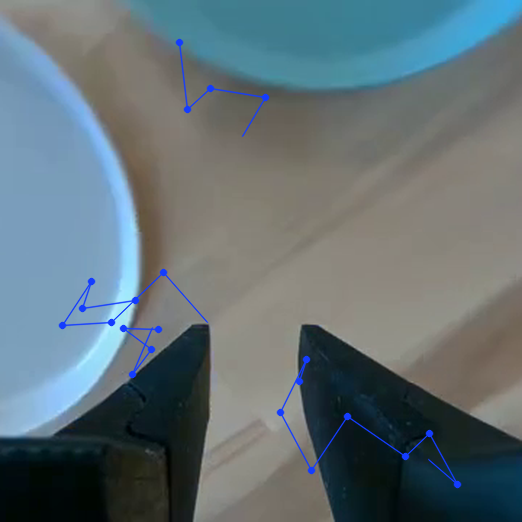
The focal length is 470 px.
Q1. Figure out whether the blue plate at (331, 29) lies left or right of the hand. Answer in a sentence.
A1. I'd say right.

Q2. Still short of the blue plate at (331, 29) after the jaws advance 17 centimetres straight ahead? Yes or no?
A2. No

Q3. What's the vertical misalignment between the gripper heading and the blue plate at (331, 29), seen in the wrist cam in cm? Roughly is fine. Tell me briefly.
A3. Approximately 8 centimetres up.

